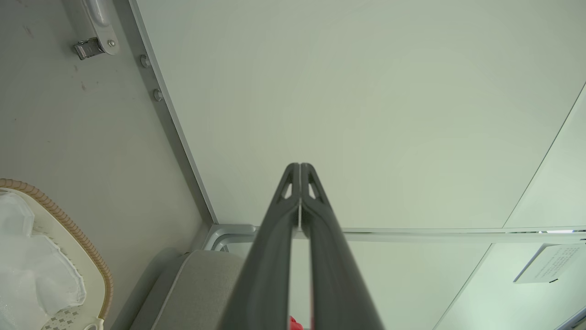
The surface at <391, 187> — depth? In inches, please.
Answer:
~29.1 in
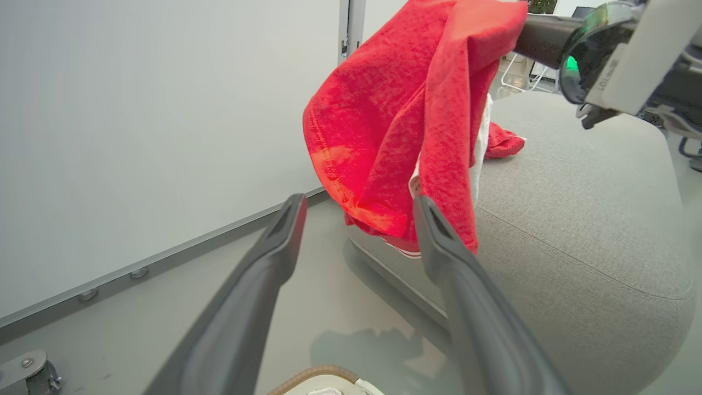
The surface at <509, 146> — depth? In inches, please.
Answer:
~17.9 in
